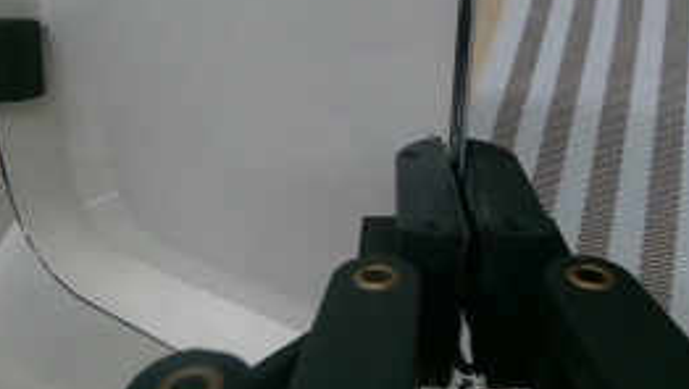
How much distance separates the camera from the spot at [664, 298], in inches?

7.6in.

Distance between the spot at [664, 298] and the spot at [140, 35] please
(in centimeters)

19.2cm.

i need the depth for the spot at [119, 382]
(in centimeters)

24.7cm.

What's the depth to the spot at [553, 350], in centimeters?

6.9cm.

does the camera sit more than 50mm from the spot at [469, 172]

Yes.

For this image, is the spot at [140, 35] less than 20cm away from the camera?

Yes.

